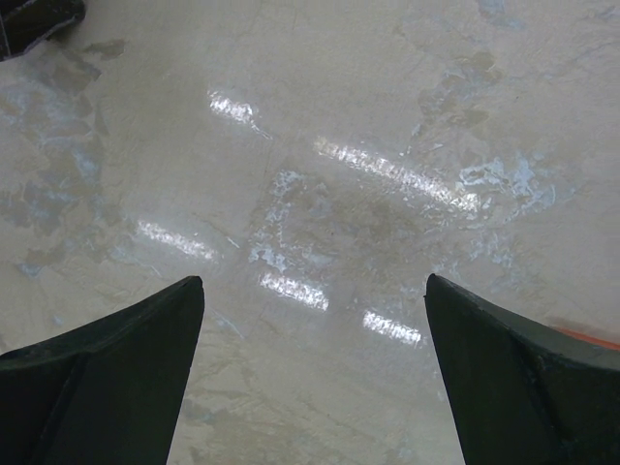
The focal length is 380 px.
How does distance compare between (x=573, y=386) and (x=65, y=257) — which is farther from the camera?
(x=65, y=257)

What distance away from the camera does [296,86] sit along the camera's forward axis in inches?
10.68

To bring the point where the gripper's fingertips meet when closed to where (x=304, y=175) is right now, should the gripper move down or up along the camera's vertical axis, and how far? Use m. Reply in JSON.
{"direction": "up", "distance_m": 0.064}

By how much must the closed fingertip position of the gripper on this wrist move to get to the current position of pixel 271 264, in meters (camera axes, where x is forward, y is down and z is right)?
(0.140, 0.002, -0.033)

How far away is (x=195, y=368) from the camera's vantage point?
1.007ft

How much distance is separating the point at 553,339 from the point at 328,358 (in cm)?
22.7

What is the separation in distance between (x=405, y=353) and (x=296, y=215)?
0.434ft

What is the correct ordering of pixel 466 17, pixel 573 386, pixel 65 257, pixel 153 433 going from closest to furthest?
pixel 573 386 < pixel 153 433 < pixel 466 17 < pixel 65 257

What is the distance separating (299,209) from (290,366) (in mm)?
123

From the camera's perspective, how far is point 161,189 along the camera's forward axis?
0.953 ft

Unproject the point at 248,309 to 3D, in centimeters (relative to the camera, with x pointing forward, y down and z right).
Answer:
(29.6, 5.5, -5.4)

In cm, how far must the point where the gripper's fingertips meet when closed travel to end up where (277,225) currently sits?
14.2

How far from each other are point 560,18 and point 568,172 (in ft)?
0.333

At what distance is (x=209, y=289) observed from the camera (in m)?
0.297

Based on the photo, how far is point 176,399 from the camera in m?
0.120

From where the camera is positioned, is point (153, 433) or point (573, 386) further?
point (153, 433)

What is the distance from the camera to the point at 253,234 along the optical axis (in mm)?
288

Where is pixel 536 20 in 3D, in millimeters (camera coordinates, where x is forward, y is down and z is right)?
(251, -145, 146)

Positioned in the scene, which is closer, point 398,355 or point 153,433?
point 153,433

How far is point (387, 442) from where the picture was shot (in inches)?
11.77

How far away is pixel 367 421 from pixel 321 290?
0.368 feet

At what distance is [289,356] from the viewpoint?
29.8 cm

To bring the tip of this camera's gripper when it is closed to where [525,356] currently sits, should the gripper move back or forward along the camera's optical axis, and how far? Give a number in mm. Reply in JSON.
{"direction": "back", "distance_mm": 71}

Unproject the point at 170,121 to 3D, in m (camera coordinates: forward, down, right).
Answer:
(0.283, -0.087, -0.110)

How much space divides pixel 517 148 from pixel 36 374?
11.24 inches

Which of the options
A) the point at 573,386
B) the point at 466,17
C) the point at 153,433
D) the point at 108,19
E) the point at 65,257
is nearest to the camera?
the point at 573,386

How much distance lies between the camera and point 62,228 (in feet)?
0.992
